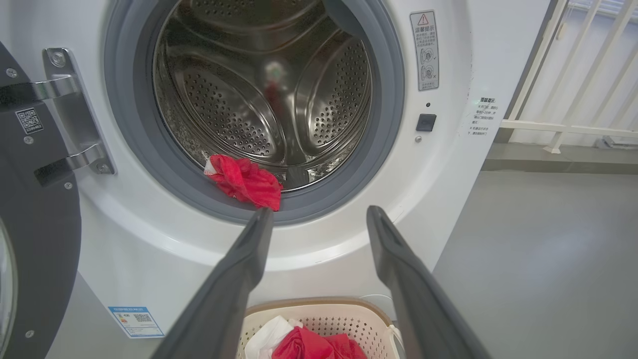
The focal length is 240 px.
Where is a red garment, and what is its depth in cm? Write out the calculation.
Location: (260, 188)
Edges: (212, 165), (281, 196)
Size in pixels = √((281 - 212)² + (196 - 165)²) = 76 px
True size ≈ 11.0 cm
Depth = focal length × true size / size in pixels = 240 × 11.0 / 76 = 34.7 cm
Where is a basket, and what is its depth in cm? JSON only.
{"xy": [331, 315], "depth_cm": 46.5}
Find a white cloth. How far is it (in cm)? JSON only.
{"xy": [262, 344], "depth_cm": 40.9}
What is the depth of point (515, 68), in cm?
26.8
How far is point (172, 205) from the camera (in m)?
0.334
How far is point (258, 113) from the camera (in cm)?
60.8
